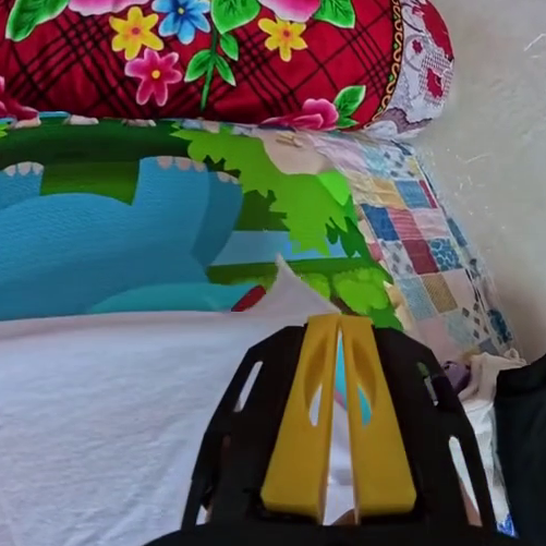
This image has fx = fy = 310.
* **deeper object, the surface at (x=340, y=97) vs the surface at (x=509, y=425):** the surface at (x=340, y=97)
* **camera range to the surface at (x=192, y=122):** 41 cm
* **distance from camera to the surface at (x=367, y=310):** 39 cm
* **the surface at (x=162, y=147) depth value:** 37 cm
